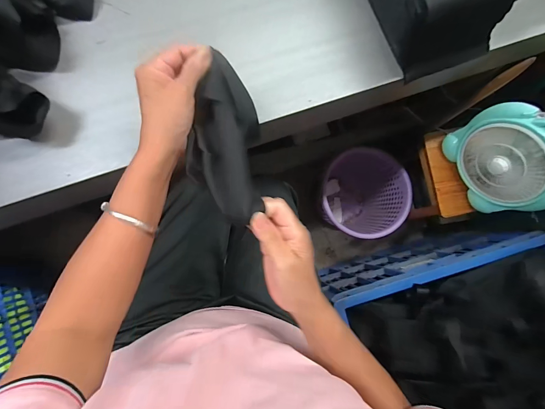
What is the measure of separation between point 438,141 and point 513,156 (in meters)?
0.168

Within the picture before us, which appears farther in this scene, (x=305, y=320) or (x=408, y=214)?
(x=408, y=214)

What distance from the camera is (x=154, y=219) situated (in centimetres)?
33.7

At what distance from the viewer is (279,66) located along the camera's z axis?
478mm

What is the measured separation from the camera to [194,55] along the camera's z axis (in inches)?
13.27

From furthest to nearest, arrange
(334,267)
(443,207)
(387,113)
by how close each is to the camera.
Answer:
(334,267) > (387,113) > (443,207)

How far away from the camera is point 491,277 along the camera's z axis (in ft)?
2.286

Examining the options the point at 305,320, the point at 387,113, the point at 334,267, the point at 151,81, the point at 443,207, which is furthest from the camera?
the point at 334,267

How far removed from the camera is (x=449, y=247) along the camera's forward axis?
3.226 feet

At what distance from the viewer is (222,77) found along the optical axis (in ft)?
1.099

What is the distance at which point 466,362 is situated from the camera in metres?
0.679

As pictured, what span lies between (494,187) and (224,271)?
0.641m

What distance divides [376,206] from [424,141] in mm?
331

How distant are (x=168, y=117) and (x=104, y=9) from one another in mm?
273

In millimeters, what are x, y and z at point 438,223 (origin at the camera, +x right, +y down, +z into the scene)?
(616, 71, 1177)

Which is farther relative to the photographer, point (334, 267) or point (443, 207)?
point (334, 267)

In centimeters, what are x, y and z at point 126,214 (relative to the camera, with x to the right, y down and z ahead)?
(-15.1, 1.1, 31.9)

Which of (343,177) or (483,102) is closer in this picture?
(483,102)

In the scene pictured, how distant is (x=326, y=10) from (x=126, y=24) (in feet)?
1.000

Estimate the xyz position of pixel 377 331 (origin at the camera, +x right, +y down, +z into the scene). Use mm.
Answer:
(224, 271, 668)

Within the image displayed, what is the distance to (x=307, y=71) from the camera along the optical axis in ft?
1.585

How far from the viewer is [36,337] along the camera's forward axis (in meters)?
0.287

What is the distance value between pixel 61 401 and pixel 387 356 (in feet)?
1.979
